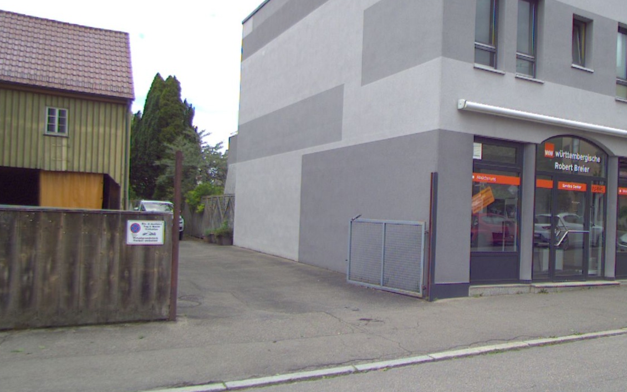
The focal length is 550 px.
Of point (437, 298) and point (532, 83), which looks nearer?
point (437, 298)

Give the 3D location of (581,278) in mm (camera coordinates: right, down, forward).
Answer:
(5670, 1678, 11022)

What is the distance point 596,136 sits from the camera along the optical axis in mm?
11511

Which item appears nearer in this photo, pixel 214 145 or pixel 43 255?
pixel 43 255

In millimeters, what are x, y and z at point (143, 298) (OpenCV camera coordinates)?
(-2209, 1288, 7395)

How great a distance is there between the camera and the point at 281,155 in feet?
53.0

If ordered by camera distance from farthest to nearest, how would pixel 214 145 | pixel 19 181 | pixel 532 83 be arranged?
1. pixel 19 181
2. pixel 214 145
3. pixel 532 83

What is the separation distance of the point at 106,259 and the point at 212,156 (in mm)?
19430

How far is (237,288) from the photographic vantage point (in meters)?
9.96

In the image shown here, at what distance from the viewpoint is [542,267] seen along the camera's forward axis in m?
13.1

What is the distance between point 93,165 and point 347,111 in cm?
1385

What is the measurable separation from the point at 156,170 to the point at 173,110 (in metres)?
3.33

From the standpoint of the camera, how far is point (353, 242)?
1206 centimetres

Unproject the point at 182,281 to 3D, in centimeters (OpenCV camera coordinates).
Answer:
(-245, 156, 1058)

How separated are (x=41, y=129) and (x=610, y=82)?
1985cm

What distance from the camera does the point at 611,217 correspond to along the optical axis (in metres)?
11.7

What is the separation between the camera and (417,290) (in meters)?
9.65

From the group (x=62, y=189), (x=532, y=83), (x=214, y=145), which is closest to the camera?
(x=532, y=83)

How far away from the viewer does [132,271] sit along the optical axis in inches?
289

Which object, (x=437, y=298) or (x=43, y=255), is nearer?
(x=43, y=255)

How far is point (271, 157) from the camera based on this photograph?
1693 cm

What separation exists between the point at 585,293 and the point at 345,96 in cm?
657

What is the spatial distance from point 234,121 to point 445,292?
1273cm
